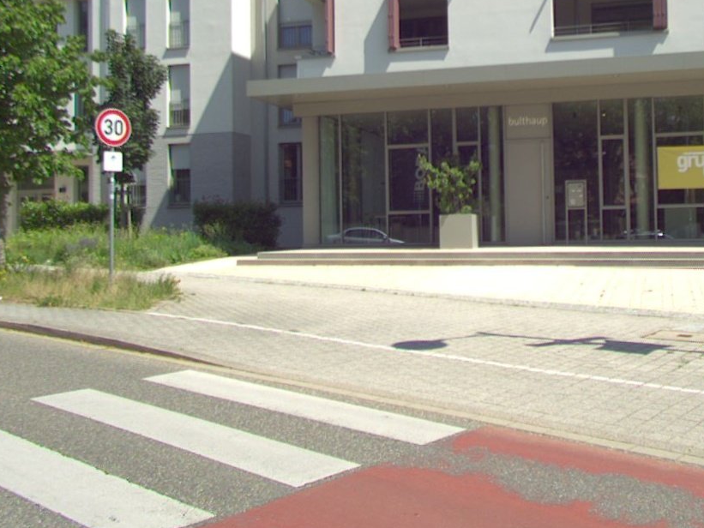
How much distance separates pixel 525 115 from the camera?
824 inches

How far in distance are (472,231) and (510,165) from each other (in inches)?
89.5

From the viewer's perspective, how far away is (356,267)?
61.9 ft

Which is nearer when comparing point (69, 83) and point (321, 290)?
point (321, 290)

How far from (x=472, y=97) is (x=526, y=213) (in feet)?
10.3

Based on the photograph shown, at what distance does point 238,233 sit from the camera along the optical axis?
86.8ft

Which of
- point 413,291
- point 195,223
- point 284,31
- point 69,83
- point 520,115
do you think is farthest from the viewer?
point 284,31

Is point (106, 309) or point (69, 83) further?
point (69, 83)

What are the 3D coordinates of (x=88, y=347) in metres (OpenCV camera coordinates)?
(-2.84, 0.86, 9.72)

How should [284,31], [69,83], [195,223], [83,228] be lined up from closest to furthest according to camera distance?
[69,83]
[83,228]
[195,223]
[284,31]

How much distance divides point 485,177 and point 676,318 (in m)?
12.2

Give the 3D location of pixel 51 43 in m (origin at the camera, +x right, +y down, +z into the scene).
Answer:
(-5.68, -4.09, 16.56)

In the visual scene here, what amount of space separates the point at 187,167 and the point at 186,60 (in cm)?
381

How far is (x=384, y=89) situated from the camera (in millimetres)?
20510

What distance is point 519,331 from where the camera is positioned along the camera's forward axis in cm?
990

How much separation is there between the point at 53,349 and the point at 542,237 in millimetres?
13898

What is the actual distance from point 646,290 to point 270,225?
15.2m

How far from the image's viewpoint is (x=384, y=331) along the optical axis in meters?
10.0

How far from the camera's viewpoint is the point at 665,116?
77.3 ft

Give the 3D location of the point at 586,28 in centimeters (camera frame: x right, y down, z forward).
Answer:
(659, -640, 2313)

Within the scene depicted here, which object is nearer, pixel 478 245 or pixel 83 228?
pixel 478 245

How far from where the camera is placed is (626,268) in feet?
55.1

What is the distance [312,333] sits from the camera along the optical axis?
9.97 meters
